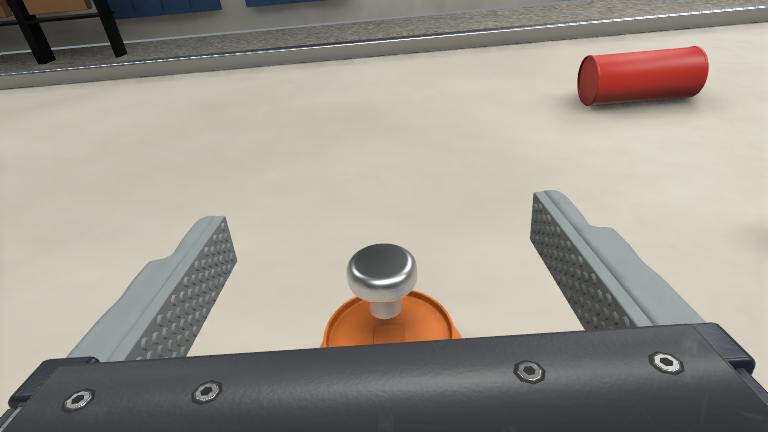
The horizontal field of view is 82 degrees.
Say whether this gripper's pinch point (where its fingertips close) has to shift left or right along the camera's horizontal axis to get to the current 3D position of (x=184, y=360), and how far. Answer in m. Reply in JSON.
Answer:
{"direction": "left", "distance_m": 0.033}

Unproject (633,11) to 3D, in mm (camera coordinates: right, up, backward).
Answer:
(2865, 2348, -5088)

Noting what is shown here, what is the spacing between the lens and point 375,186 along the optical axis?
0.436m

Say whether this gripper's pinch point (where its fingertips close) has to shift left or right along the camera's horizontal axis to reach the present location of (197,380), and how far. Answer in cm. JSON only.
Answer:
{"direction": "left", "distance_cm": 2.9}

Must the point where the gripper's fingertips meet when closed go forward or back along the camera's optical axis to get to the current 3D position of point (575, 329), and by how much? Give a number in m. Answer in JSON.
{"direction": "forward", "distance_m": 0.104}

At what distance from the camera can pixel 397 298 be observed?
0.167m

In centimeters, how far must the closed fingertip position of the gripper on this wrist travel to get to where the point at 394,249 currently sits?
1.9

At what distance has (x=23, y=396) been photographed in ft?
0.278

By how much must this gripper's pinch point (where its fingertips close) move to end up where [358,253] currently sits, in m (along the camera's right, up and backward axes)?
(-0.009, -0.011, -0.015)

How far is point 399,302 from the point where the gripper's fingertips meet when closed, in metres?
0.038

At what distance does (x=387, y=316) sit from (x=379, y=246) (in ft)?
0.094

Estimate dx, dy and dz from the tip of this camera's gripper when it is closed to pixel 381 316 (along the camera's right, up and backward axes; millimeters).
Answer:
(0, -37, -17)

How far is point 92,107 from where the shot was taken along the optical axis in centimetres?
74.4

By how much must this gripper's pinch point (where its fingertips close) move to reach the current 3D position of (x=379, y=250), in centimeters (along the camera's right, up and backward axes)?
(0.0, -1.0, -1.5)

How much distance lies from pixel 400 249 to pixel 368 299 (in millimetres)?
25

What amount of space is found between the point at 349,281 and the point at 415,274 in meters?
0.026

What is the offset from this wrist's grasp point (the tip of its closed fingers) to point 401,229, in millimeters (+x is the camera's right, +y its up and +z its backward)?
(16, -7, -207)

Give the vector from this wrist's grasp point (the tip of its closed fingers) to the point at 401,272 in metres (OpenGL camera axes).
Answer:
(0.008, -0.017, -0.003)

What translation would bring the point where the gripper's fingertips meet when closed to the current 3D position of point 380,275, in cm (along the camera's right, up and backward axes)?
(0.0, -1.8, -0.2)

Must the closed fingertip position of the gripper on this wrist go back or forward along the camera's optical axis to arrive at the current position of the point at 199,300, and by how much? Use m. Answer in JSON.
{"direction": "back", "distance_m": 0.029}
